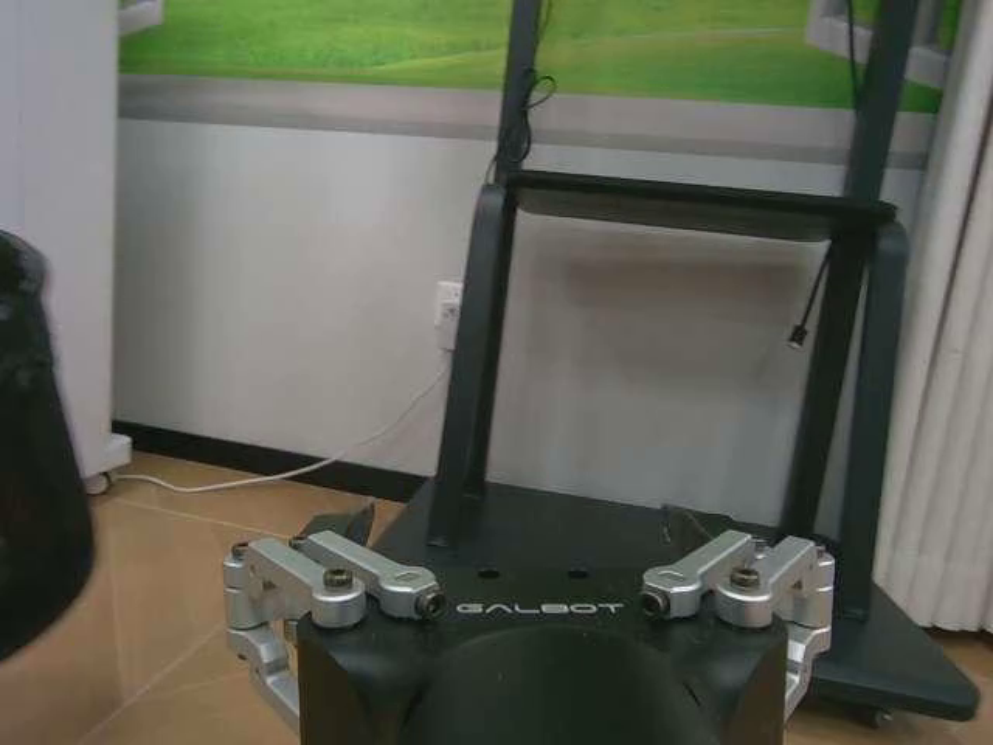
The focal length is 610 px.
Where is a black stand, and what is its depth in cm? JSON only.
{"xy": [885, 663], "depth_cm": 65.2}
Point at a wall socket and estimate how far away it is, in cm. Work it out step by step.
Position in the image: (446, 301)
Edge pixels: (443, 348), (450, 281)
Apparent span = √((450 − 443)² + (348 − 281)²) = 67 px
Physical span ≈ 12.3 cm
Distance from the camera = focal length × physical span ÷ apparent span = 610 × 12.3 ÷ 67 = 112.0 cm
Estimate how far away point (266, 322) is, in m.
1.210
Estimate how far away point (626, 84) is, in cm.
101.3
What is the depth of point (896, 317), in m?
0.748
